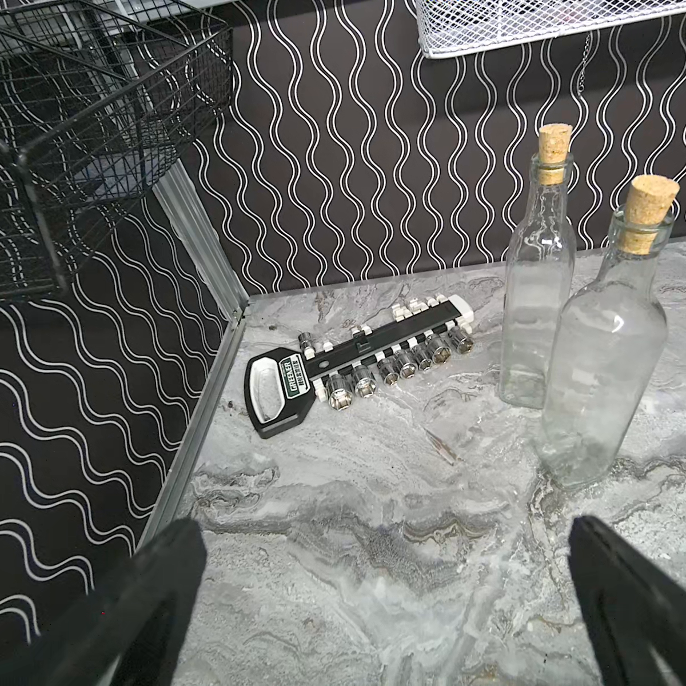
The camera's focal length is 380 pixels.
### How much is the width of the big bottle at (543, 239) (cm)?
6 centimeters

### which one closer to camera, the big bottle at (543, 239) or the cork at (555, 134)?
the cork

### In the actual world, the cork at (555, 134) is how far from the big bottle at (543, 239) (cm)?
7 centimeters

